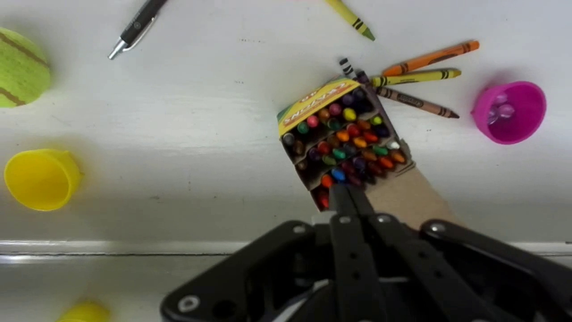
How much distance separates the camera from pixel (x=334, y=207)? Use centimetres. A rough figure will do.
15 cm

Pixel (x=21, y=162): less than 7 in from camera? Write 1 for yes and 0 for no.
0

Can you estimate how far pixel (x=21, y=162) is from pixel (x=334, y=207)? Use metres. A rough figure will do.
0.31 m

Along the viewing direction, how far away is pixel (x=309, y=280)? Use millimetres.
122 mm

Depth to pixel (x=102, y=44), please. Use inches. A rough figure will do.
12 in

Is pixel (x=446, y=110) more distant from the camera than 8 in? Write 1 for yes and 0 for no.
1

